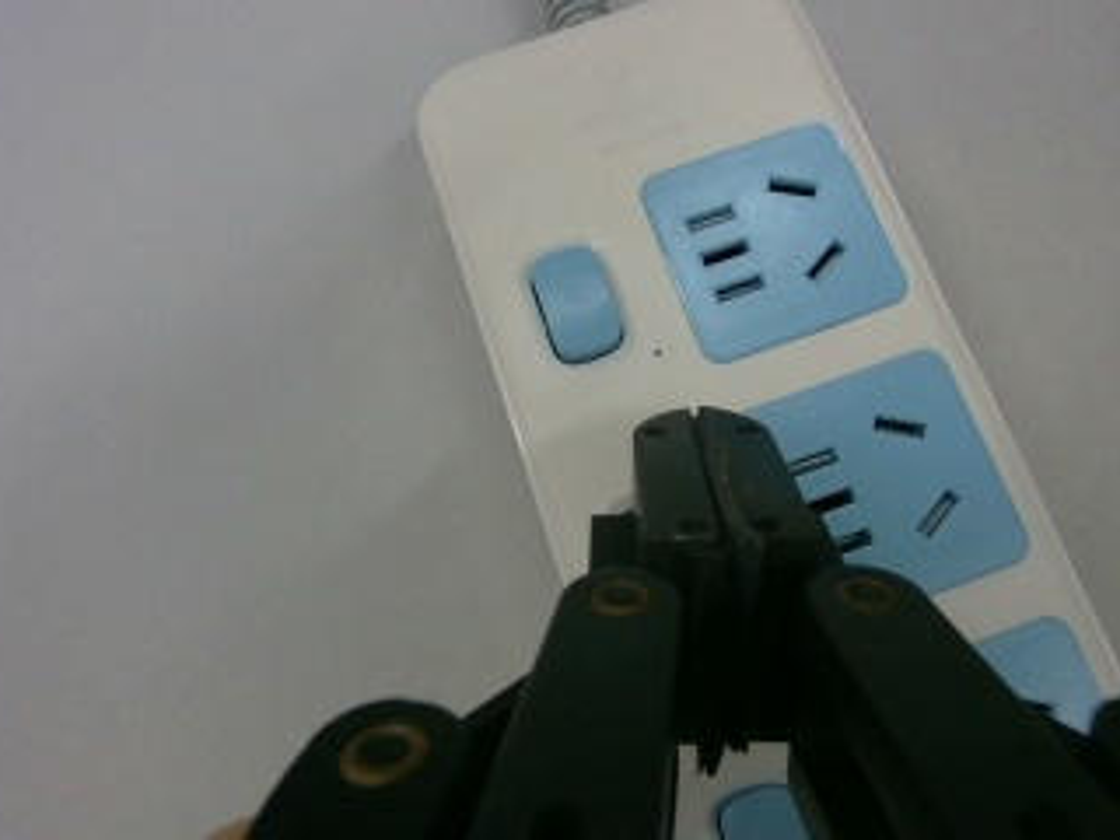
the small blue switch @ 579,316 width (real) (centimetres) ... 1.1
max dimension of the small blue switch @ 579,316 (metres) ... 0.019
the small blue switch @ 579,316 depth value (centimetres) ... 12.0
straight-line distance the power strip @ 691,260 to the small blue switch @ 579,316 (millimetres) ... 20
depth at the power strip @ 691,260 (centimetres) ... 12.3
